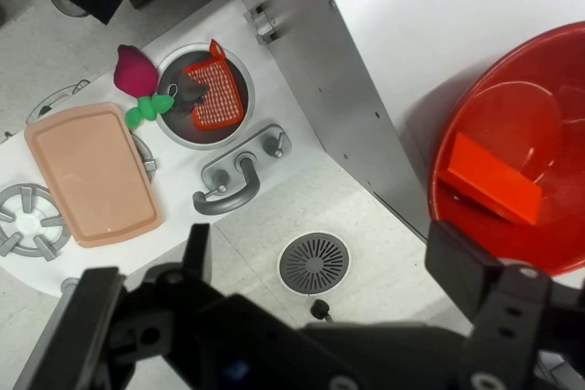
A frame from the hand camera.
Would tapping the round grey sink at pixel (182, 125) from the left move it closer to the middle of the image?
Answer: Yes.
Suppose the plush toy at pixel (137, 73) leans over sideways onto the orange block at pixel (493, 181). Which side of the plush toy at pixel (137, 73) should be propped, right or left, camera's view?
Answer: Right.
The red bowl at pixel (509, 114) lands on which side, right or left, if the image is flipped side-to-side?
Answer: Left.
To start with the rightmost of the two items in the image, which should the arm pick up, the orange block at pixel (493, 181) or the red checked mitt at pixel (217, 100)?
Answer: The orange block.
